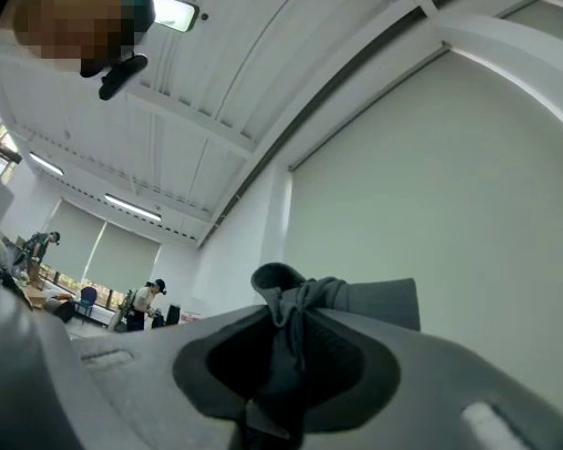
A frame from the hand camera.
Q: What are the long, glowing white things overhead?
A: They are ceiling lights.
Q: Is the point @ (299, 298) nearer to the camera than the point at (197, 177), or the other way round?
A: The point @ (299, 298), it seems.
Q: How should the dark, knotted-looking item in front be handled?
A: It looks soft, though its exact nature is unclear, so grip it gently and avoid tugging in case it is tied to something.
Q: The point at (402, 267) to the point at (393, 101), how far?
A: Around 1.05 m.
Q: distance camera the point at (393, 101)
A: It's about 0.82 m away.
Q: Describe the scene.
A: This is a tilted, low view of a large, bright room with a white beamed ceiling, strip lights and big pale panels or blinds. A grey surface with a dark, knotted-looking item fills the foreground. People wearing caps are near cluttered work areas in the background, and a person with a blurred face leans in at the top left.
